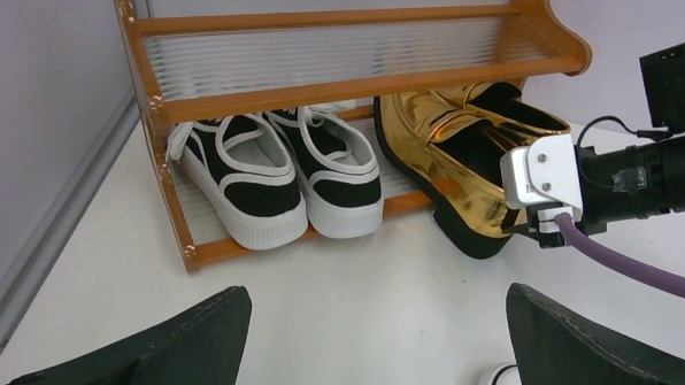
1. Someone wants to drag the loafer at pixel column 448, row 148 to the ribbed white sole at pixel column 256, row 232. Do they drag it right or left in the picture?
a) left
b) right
a
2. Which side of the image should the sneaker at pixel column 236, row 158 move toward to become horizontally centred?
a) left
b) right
b
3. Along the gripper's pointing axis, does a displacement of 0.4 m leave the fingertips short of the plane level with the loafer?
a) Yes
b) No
b
